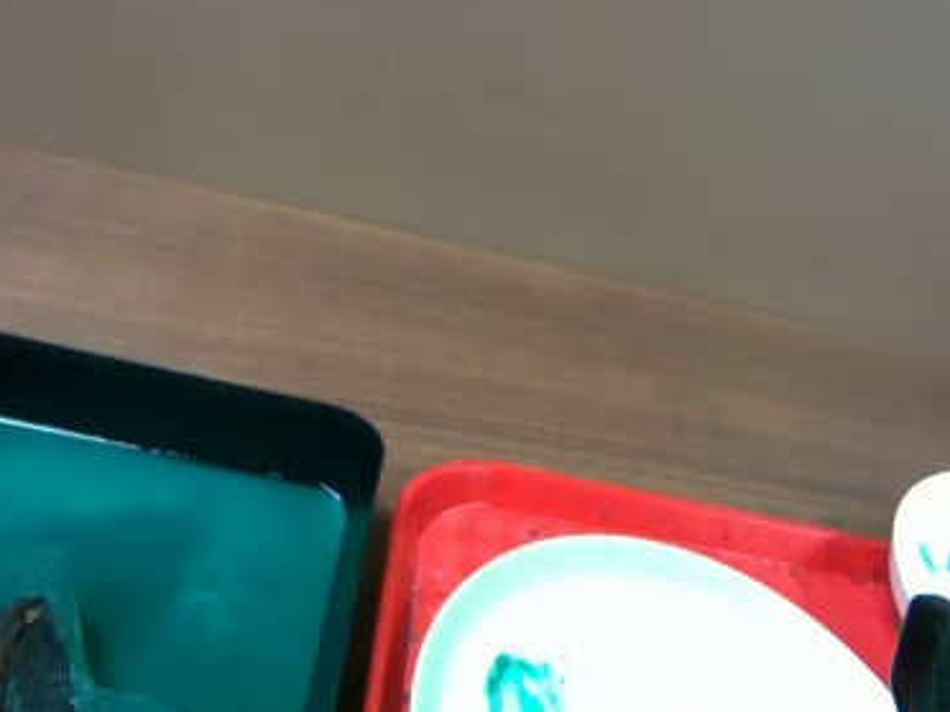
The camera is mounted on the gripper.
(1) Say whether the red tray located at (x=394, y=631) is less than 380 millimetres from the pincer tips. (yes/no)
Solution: yes
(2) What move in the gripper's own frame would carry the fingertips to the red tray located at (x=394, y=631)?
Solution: left 32 millimetres / down 148 millimetres / forward 150 millimetres
